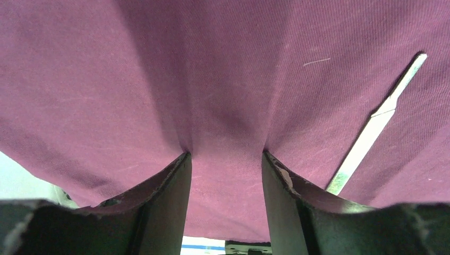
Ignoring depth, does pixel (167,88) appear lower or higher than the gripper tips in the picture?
Higher.
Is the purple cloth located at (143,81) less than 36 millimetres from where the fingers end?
Nope.
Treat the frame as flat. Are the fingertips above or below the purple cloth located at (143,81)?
Below.
